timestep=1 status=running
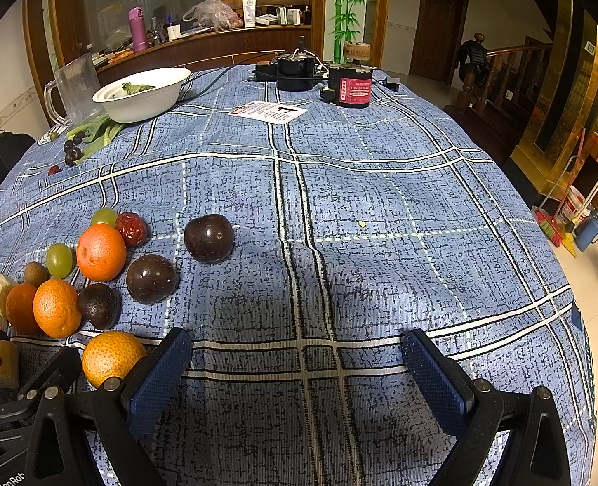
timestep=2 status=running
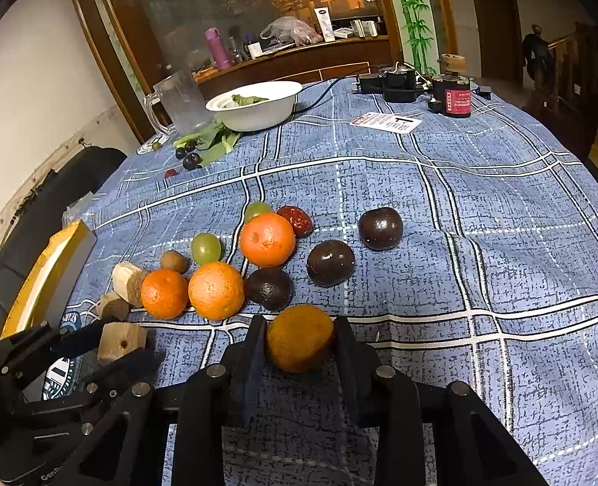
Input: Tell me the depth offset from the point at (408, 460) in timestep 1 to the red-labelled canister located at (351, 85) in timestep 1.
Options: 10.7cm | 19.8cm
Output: 19.8cm
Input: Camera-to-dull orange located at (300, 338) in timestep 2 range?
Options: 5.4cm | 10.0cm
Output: 10.0cm
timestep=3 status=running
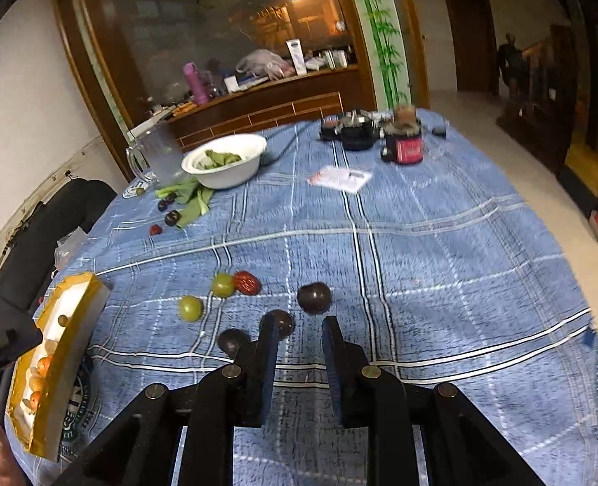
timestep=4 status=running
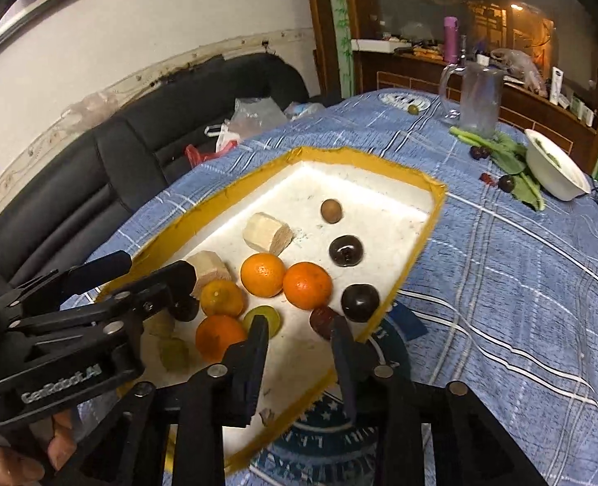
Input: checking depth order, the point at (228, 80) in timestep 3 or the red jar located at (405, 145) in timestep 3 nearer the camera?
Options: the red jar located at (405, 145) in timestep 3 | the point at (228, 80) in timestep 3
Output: the red jar located at (405, 145) in timestep 3
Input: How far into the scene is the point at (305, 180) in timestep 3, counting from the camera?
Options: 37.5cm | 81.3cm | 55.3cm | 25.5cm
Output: 37.5cm
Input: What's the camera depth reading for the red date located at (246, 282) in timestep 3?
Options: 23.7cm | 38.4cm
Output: 23.7cm
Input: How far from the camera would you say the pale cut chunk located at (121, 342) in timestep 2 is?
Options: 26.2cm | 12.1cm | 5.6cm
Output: 12.1cm
